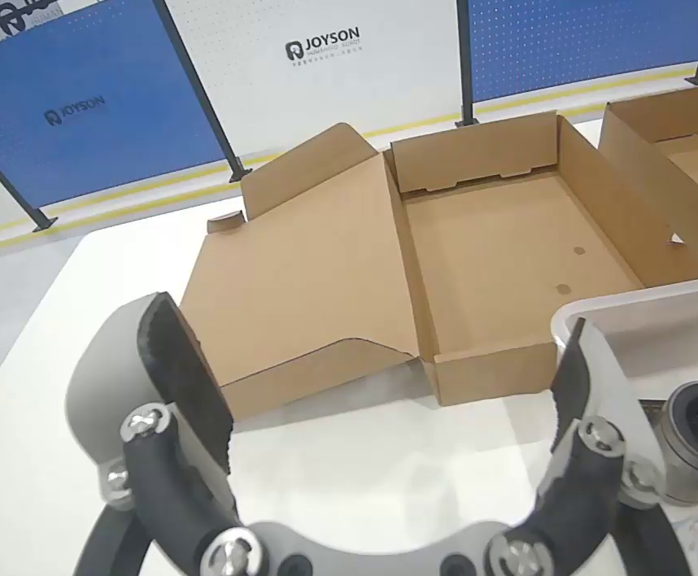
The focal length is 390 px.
Find the real distance, not the image one, between the surface at x=346, y=450 and the surface at x=49, y=109. [mm]
3003 millimeters
What's the depth of the surface at x=485, y=553 in this frame? [mm]
58 millimeters
depth from camera for the surface at x=49, y=109
[mm]
2378 millimeters
Give me the depth of the surface at x=366, y=43. [mm]
2148 millimeters
Along the optical axis, what's the offset from the surface at x=346, y=450 to the surface at x=221, y=2? [mm]
1708 millimeters
Let me know the depth of the surface at x=646, y=361. [mm]
262 millimeters
